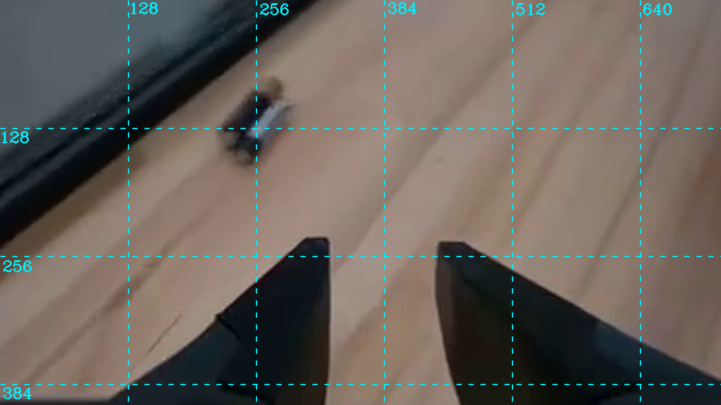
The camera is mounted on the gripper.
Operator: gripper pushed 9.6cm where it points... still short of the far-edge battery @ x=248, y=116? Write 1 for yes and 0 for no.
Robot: 1
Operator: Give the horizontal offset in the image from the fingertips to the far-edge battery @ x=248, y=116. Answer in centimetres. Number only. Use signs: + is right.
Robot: -5.0
